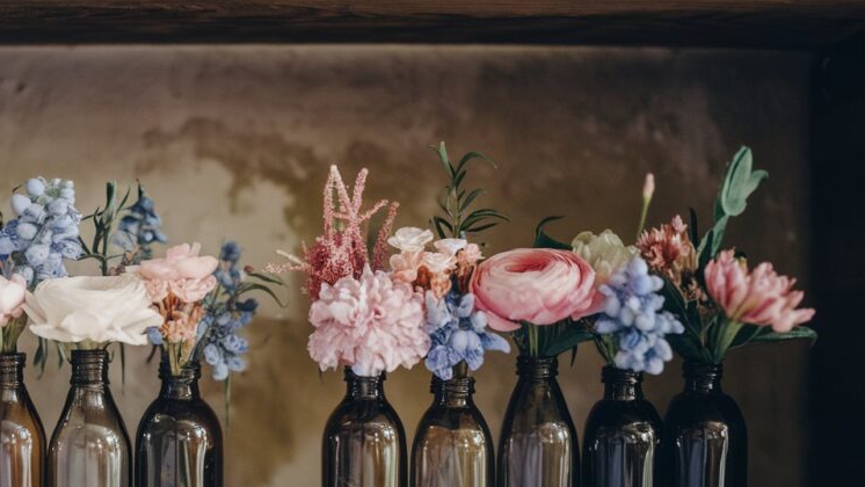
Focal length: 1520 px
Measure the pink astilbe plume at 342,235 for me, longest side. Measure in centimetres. ~9.0 cm
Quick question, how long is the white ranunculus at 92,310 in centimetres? ~8.6 cm
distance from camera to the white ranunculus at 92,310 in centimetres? ~96.4 cm
